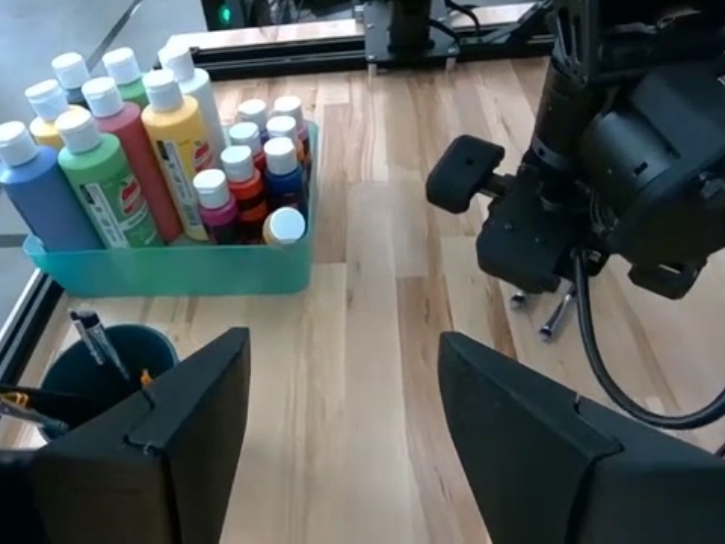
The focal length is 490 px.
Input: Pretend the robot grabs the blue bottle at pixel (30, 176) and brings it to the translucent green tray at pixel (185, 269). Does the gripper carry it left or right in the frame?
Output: right
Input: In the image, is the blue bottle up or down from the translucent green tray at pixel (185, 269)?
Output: up
